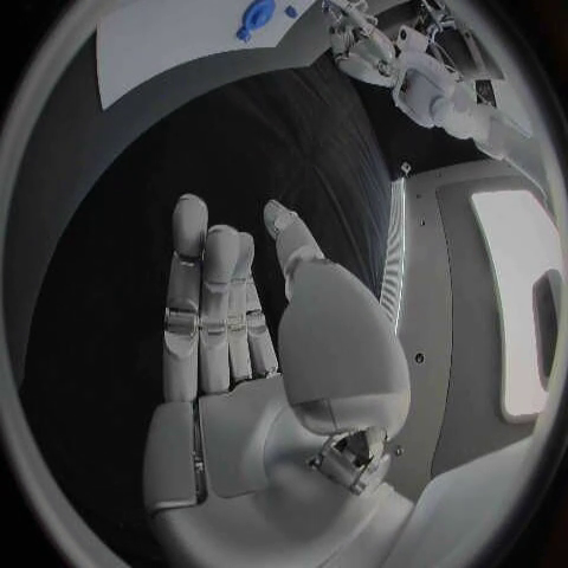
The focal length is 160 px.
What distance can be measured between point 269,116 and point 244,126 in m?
0.193

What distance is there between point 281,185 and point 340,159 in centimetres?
71.0

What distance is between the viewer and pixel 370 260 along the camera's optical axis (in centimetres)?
126.8

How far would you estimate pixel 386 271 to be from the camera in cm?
144.5

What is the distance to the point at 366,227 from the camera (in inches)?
48.99

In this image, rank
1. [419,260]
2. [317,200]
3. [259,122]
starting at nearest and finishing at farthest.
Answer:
[259,122]
[317,200]
[419,260]

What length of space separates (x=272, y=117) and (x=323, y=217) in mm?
537

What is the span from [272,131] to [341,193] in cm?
60.2

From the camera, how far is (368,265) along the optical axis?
1.233m

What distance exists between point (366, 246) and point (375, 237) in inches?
10.98

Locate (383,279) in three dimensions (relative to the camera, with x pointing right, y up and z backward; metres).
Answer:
(1.061, 0.028, -1.414)

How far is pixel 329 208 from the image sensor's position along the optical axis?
934 millimetres

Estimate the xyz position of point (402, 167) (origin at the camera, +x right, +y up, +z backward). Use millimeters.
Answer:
(2056, 1547, -1909)

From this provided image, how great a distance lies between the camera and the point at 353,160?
1.193 meters

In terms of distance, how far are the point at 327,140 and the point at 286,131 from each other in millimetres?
423

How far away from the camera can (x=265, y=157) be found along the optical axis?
0.652 metres

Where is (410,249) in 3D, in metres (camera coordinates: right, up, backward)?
(1.443, 0.303, -1.396)

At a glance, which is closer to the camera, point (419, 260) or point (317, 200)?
point (317, 200)

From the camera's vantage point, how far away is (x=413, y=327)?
3.431 feet

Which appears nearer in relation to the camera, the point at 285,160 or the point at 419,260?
the point at 285,160

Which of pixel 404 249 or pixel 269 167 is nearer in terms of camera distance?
pixel 269 167

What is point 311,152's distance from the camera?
0.854 metres

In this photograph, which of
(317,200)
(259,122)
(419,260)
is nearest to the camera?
(259,122)
